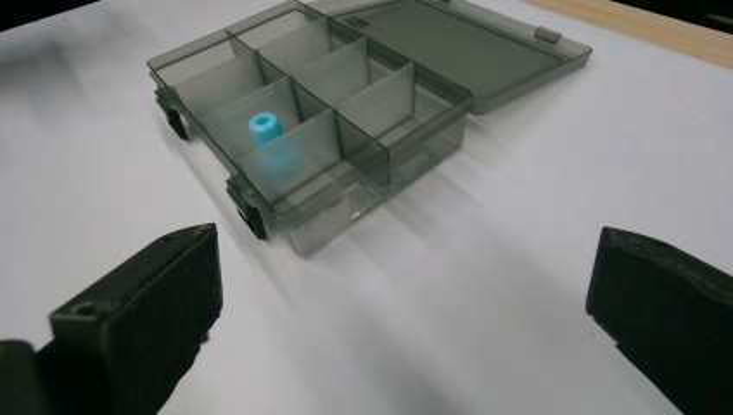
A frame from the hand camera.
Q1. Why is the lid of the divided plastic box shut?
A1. The lid isn't shut; it's open and lying back behind the box.

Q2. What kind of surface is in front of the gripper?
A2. It is a plain, flat white surface.

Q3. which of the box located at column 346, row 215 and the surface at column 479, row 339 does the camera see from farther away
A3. the box located at column 346, row 215

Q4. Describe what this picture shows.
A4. An open, see-through grey compartment box with a small blue cylinder in one section sits on a white surface, with two dark gripper fingers in the foreground.

